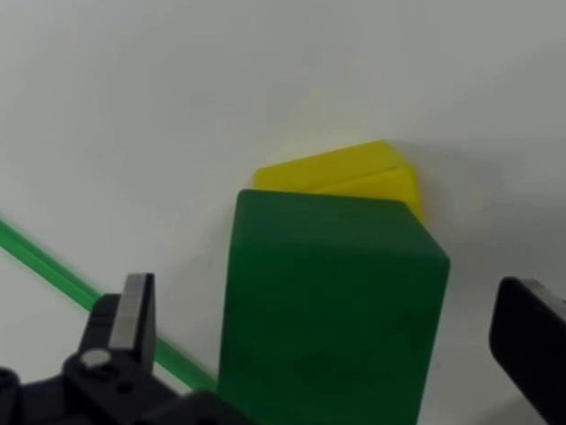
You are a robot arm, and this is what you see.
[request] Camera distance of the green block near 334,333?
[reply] 0.153 meters
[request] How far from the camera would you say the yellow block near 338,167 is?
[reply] 0.211 meters
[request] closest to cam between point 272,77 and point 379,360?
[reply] Point 379,360
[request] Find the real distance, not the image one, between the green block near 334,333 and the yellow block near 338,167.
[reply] 0.074 meters
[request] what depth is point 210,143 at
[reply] 0.232 meters
